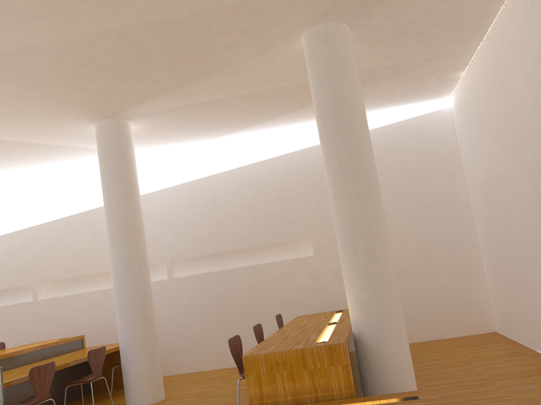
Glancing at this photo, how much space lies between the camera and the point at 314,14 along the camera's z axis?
4.25 m

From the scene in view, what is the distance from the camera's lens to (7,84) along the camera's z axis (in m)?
4.97

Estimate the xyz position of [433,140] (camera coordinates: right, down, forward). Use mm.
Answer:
(2282, -864, 7291)

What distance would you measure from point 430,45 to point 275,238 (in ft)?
11.4

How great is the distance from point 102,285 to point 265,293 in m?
2.63

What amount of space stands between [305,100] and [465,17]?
2.20 m

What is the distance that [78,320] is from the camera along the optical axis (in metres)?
7.90

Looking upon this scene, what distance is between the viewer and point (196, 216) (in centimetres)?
777

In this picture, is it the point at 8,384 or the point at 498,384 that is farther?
the point at 8,384

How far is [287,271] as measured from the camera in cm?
743

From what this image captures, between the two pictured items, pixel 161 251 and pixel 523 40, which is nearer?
pixel 523 40

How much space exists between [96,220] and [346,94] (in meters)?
5.13

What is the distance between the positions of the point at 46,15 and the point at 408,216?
16.9 ft

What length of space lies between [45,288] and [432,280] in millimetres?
5910

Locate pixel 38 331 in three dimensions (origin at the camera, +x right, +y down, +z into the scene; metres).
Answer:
(-3.54, 1.98, 7.99)

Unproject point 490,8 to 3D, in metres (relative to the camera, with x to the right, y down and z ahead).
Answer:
(1.91, -1.69, 4.53)

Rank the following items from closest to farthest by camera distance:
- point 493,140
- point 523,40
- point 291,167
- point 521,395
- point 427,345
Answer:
point 521,395 → point 523,40 → point 493,140 → point 427,345 → point 291,167

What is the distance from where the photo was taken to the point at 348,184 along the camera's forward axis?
420cm

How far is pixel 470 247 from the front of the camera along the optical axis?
7.03 m

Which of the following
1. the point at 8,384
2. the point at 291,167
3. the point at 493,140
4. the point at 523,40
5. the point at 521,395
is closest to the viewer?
the point at 521,395

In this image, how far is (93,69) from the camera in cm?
483

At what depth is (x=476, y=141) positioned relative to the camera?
6211mm

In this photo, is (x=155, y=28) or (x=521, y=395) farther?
(x=155, y=28)
